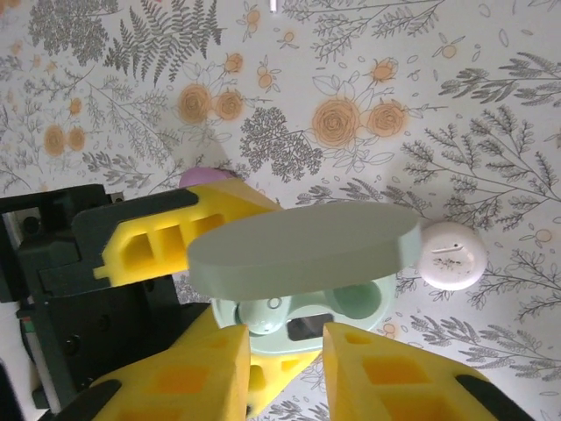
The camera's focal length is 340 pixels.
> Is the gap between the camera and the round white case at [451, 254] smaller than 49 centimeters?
Yes.
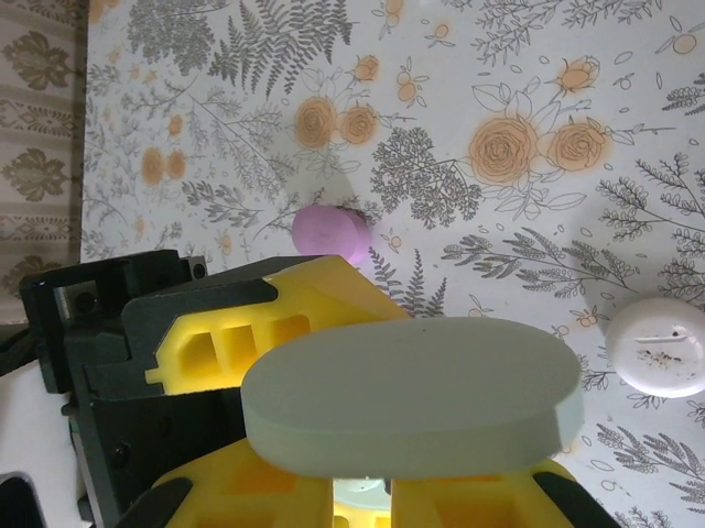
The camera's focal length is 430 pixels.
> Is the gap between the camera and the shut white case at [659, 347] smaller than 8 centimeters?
No.
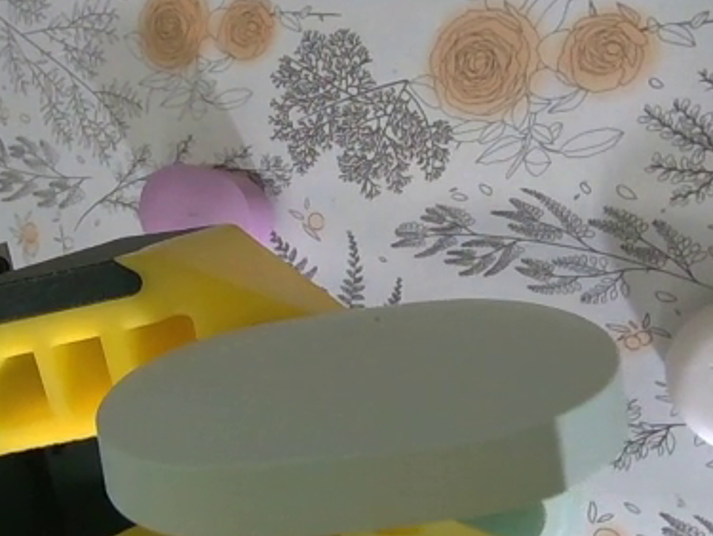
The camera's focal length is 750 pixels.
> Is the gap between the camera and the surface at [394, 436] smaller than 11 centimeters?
Yes.
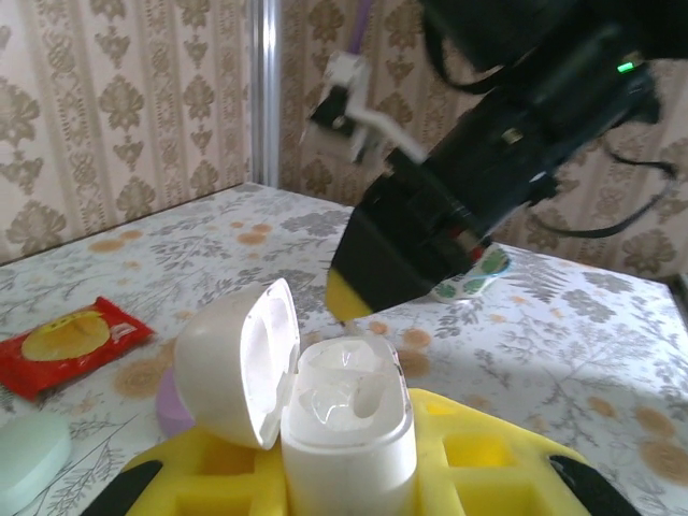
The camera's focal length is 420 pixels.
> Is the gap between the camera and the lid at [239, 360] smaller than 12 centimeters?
Yes.
